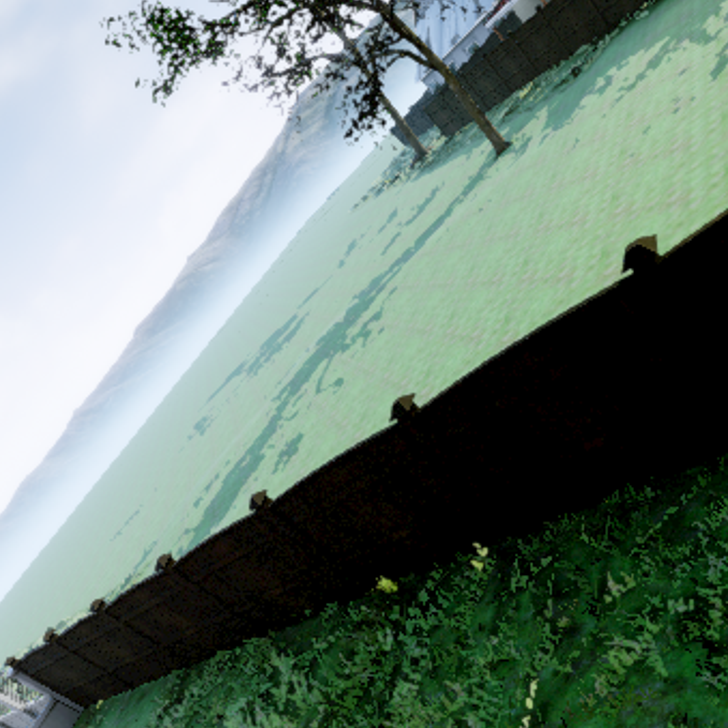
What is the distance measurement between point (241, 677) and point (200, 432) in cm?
3342

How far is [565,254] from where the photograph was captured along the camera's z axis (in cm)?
1550

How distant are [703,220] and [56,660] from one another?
17909 mm

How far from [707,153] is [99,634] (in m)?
16.3

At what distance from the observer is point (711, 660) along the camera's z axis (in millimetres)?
5254

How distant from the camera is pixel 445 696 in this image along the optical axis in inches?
300

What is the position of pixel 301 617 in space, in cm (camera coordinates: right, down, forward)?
(-115, 468, 1211)

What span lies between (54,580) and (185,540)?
3157 centimetres

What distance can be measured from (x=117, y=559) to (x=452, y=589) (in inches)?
1202

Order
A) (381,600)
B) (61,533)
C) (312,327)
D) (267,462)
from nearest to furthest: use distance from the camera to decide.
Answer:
(381,600) → (267,462) → (312,327) → (61,533)

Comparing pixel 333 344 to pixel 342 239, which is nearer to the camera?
pixel 333 344

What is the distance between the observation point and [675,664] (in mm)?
5582

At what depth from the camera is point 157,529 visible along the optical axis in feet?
105

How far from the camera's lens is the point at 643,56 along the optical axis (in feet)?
75.6

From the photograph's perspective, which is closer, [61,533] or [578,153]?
[578,153]

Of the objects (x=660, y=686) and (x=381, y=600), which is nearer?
(x=660, y=686)

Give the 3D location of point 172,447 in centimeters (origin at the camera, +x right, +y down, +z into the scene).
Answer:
(-1390, 648, 5125)

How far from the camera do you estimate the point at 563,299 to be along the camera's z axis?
541 inches

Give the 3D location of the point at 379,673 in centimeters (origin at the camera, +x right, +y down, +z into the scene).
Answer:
(20, 429, 894)

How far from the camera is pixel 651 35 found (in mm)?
24268

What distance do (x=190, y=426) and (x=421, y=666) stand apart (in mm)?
46053

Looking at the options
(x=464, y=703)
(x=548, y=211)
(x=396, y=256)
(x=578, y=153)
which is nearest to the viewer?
(x=464, y=703)

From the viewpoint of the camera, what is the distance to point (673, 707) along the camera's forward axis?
5276mm
